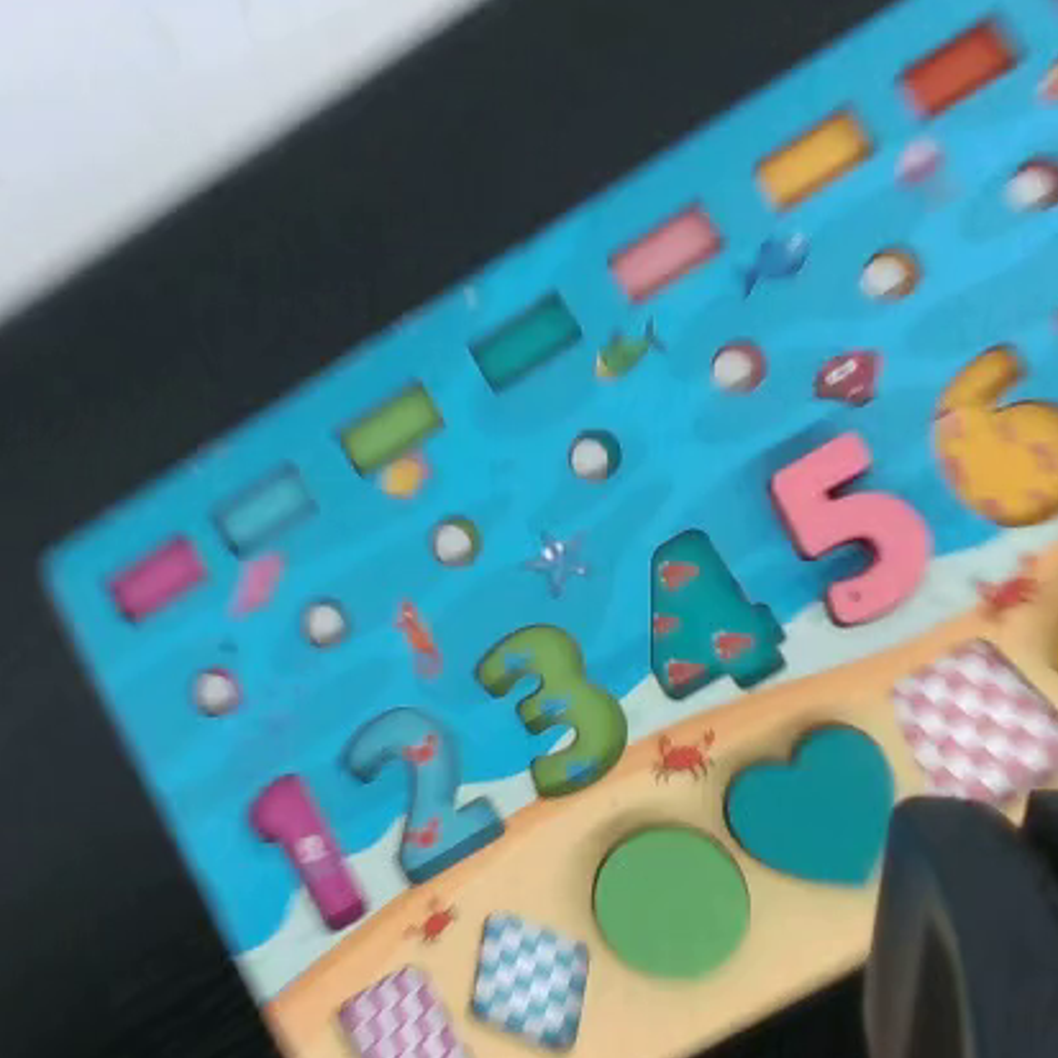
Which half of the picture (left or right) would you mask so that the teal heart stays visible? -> Left.
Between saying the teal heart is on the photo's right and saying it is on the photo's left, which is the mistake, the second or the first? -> The second.
